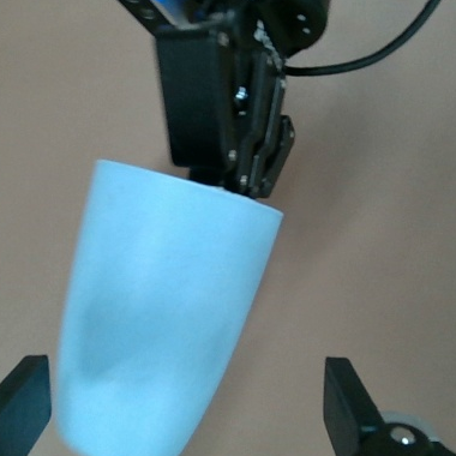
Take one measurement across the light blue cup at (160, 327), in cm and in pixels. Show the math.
Real span ≈ 8.4 cm
Edges: (67, 302), (234, 347)
Apparent span = √((234 − 67)² + (347 − 302)²) = 173 px
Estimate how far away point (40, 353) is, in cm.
48.6
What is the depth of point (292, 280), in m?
0.49
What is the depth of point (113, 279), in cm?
20.7
